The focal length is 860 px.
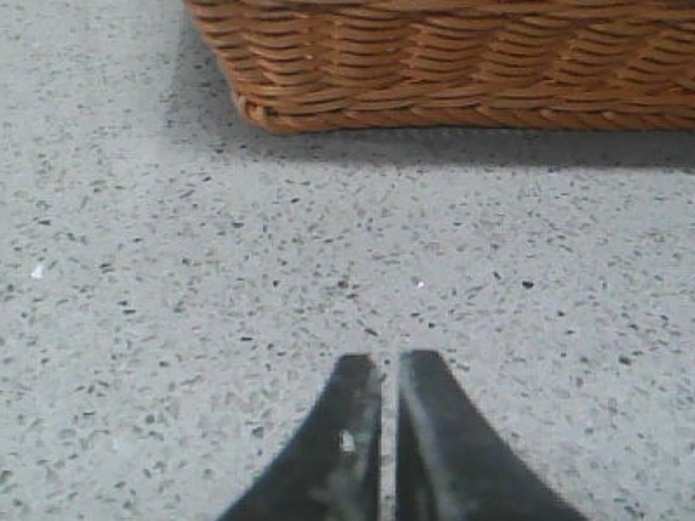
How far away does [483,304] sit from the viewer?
7.88 inches

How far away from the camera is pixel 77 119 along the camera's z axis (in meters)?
0.252

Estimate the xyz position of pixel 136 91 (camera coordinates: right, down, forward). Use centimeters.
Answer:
(-6.5, -5.2, 26.7)

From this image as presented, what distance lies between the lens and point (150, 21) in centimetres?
30.7

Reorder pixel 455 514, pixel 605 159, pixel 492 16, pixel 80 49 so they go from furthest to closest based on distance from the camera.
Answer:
1. pixel 80 49
2. pixel 605 159
3. pixel 492 16
4. pixel 455 514

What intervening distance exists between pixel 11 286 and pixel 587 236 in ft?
0.462

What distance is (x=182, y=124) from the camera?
0.253 m

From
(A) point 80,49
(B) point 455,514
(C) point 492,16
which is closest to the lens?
(B) point 455,514

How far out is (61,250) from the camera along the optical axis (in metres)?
0.206

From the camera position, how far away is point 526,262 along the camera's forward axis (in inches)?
8.42

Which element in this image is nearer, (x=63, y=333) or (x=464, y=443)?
(x=464, y=443)

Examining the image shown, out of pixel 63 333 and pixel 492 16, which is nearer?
pixel 63 333

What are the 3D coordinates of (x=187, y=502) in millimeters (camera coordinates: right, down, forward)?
(-28, 42, 155)

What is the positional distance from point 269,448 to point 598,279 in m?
0.094

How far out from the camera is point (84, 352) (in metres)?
0.181

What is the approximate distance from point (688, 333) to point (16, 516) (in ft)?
0.474

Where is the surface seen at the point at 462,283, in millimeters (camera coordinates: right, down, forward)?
(28, 5, 206)

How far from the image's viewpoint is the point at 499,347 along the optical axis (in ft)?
0.622

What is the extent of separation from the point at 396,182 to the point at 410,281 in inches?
1.65

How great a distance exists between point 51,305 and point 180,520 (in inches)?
2.48

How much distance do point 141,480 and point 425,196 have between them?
110mm

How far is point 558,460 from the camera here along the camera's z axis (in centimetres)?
16.7
